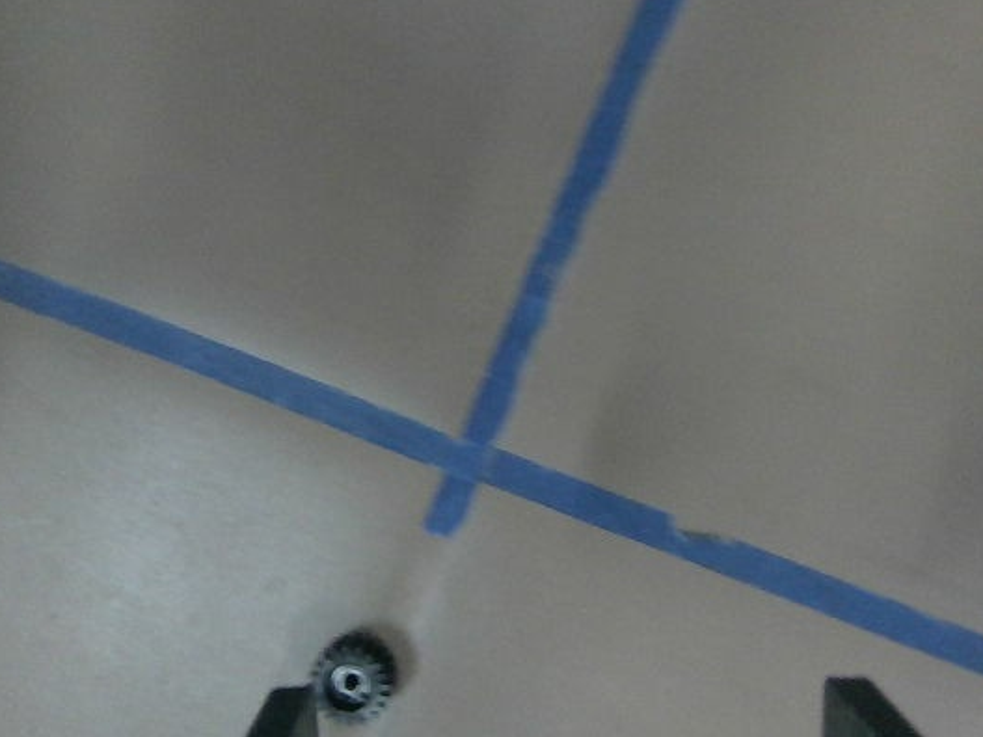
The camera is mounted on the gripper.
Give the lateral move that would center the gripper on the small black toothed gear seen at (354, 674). Left 5.1 cm.
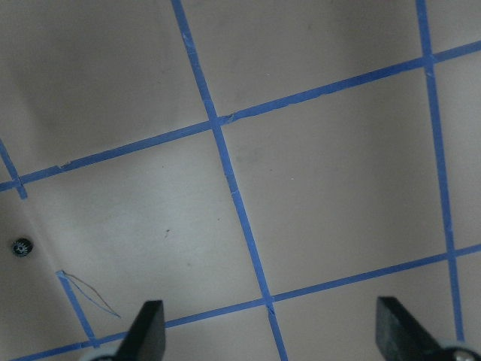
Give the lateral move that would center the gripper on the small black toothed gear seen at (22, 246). Left 28.6 cm.
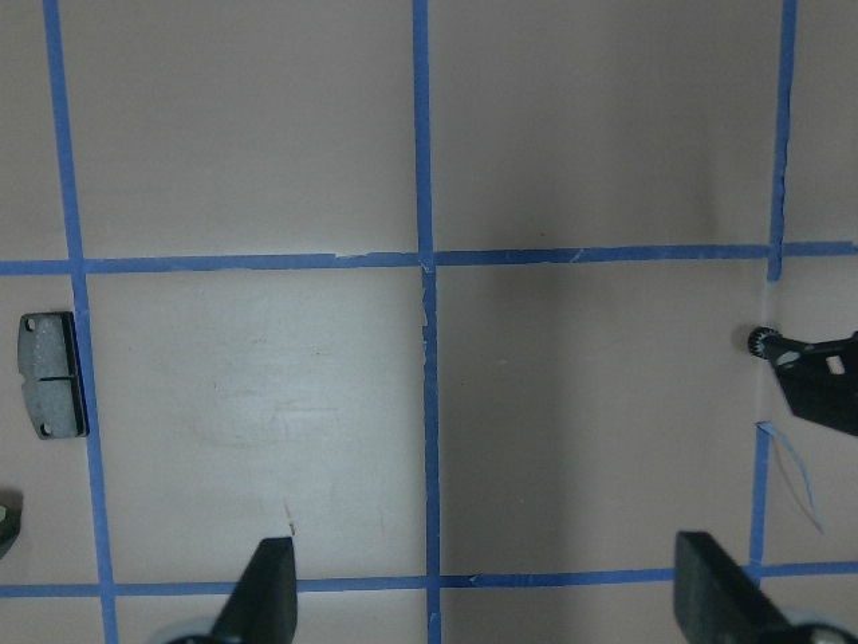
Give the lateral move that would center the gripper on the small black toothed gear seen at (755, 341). Right 21.2 cm.
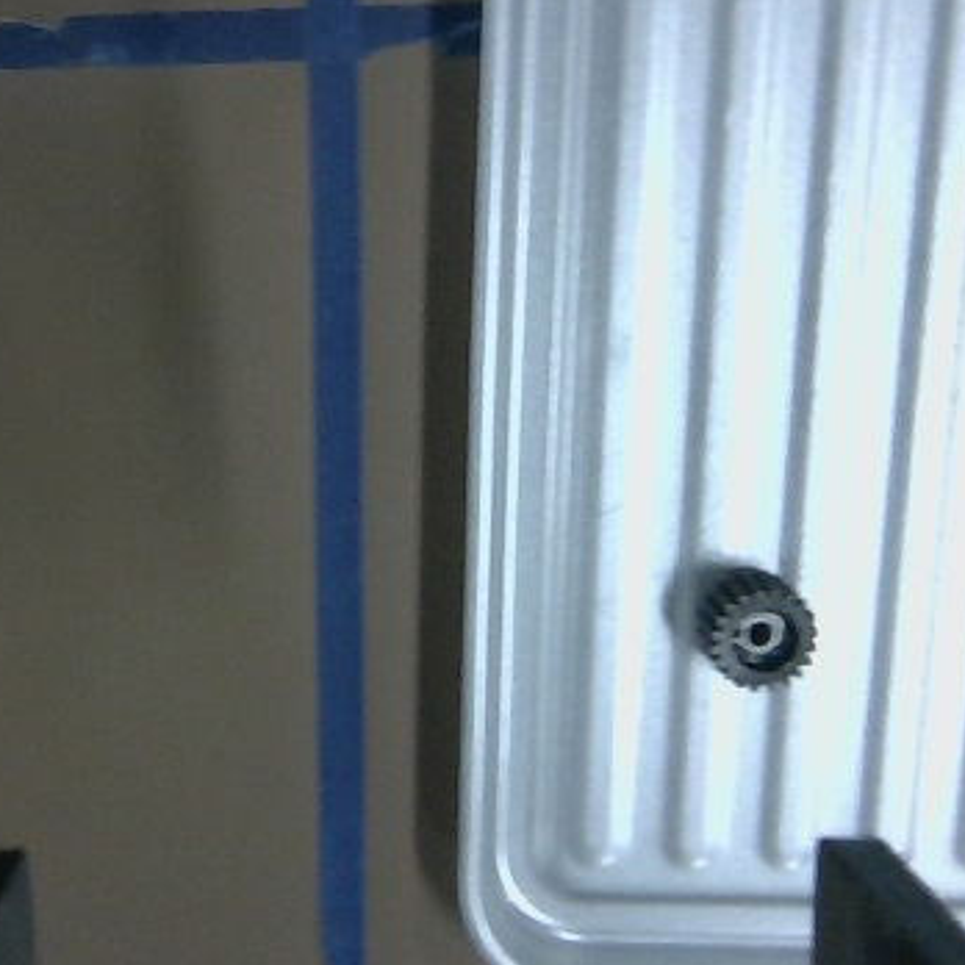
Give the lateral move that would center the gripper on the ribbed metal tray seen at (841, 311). Right 8.8 cm.
